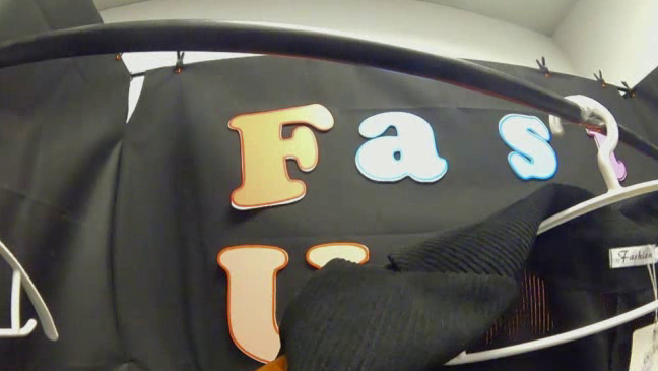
Could you estimate how far the spot at column 390, row 229 is from the camera? Measure in centimeters. Round it.
Depth: 68 centimeters.
Could you estimate how far the spot at column 132, row 299 is from the camera? Measure in centimeters. Round it.
Depth: 62 centimeters.
Could you estimate how far the spot at column 335, row 77 is from the camera? Measure in centimeters. Round it.
Depth: 93 centimeters.
Could you estimate how far the spot at column 248, row 190 is from the camera? Measure in centimeters. Round it.
Depth: 75 centimeters.
Could you estimate how far the spot at column 133, row 180 is from the camera? Measure in centimeters. Round it.
Depth: 75 centimeters.
